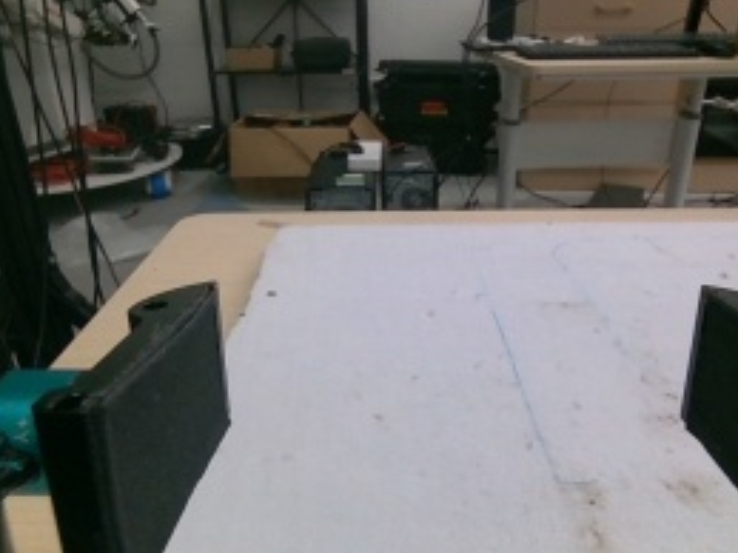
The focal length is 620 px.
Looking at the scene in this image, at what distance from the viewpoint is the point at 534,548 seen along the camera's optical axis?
192mm

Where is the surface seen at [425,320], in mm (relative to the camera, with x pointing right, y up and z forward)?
(31, -24, 336)

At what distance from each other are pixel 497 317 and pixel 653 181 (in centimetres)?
266.0

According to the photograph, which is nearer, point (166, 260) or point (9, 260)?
point (166, 260)

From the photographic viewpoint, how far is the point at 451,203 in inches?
100.79

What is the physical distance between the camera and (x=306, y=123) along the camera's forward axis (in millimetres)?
2754

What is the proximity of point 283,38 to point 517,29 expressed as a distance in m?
1.21

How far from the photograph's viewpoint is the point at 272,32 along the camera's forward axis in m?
3.28

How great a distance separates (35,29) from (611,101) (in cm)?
226.0

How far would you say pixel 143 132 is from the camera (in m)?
2.98

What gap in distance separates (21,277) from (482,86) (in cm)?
206.1

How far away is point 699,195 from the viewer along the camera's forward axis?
2.66 metres

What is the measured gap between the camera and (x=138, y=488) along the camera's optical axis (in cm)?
7.6

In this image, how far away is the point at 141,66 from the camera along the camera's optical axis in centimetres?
319.4

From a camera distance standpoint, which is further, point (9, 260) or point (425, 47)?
point (425, 47)

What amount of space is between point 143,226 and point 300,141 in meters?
0.71

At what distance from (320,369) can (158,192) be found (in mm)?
2669

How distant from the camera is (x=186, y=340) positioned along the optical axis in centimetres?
9.0

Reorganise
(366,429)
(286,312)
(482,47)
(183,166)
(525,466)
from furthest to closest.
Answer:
(183,166), (482,47), (286,312), (366,429), (525,466)

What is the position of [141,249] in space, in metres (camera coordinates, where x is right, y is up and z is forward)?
(-0.792, 0.093, 2.192)

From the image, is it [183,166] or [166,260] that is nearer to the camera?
[166,260]

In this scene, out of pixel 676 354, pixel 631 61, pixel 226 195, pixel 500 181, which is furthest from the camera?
pixel 226 195

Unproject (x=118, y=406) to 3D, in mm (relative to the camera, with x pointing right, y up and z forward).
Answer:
(-29, -15, 71)
